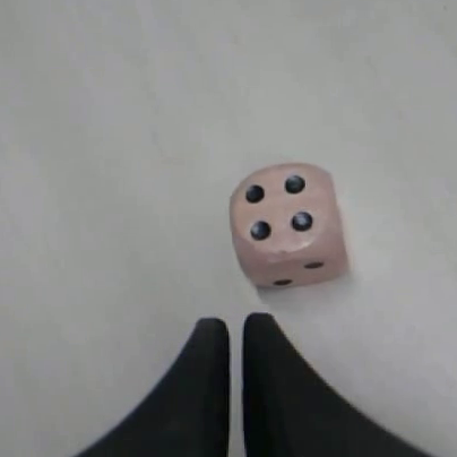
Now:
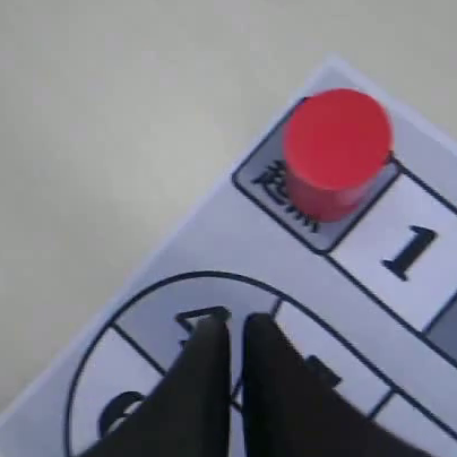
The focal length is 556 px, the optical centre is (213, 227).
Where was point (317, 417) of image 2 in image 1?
on the gripper
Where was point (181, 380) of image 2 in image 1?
on the gripper
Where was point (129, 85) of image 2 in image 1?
out of view
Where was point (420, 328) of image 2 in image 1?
out of view
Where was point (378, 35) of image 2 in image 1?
out of view
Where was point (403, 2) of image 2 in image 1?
out of view
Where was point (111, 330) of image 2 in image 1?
out of view
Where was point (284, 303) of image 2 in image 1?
out of view
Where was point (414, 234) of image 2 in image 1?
out of view
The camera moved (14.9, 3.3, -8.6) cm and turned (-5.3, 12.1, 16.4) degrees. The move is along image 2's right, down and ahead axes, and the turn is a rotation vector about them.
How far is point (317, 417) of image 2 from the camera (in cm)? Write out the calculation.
In image 1: it moves with the camera, so can't triangulate
Depth by eye ≈ 7.5 cm
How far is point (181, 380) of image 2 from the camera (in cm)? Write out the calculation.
In image 1: it moves with the camera, so can't triangulate
Depth by eye ≈ 8.8 cm
